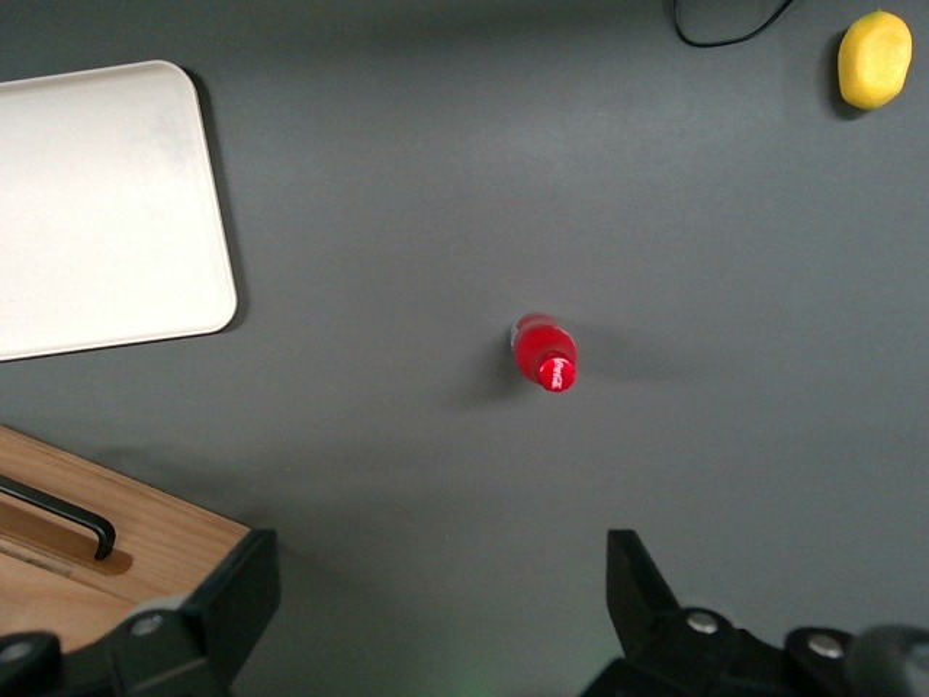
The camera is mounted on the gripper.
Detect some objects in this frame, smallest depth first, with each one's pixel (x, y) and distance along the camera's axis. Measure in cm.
red bottle: [545, 353], 46.1 cm
yellow lemon: [874, 58], 50.2 cm
white tray: [112, 230], 57.4 cm

